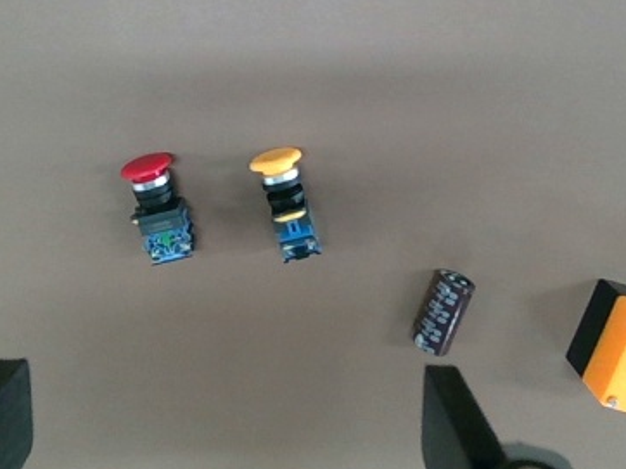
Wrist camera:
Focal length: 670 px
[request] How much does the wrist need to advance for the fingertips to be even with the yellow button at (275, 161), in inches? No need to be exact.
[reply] 13
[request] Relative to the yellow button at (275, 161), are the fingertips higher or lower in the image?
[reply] lower
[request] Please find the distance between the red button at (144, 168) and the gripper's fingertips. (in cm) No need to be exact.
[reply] 34
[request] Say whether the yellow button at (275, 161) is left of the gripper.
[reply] no
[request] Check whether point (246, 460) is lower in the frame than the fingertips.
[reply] yes
